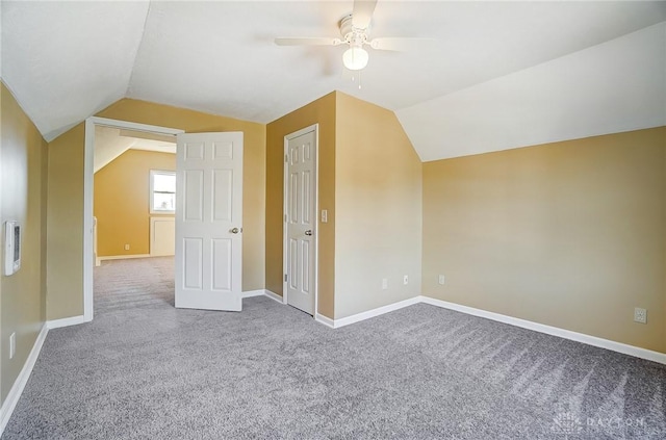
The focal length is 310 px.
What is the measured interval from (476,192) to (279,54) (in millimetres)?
2617

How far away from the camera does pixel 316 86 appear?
9.95ft

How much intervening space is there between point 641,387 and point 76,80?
4.34 m

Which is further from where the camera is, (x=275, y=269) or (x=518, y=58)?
(x=275, y=269)

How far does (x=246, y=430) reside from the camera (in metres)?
1.62

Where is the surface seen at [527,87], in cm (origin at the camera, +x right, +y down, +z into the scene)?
(171, -117, 272)

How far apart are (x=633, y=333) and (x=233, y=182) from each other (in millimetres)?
4059

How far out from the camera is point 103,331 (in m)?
2.92

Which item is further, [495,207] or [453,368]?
[495,207]

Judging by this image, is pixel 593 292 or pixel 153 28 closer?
pixel 153 28

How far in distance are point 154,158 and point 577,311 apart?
883cm

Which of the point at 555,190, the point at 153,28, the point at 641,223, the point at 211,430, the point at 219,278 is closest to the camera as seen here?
the point at 211,430

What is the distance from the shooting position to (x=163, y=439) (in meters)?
1.53

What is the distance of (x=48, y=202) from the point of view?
2951mm

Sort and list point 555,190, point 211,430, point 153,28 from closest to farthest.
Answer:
point 211,430
point 153,28
point 555,190

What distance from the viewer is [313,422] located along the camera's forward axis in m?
1.68

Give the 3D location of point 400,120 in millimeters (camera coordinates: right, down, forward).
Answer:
(818, -1218, 3760)

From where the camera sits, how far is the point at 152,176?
7848 millimetres

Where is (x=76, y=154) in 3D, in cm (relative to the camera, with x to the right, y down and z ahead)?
(-256, -65, 308)

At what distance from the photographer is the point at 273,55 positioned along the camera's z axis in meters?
2.43

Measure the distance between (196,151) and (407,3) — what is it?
2.83m

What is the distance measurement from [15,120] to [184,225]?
76.7 inches

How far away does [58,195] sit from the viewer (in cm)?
301
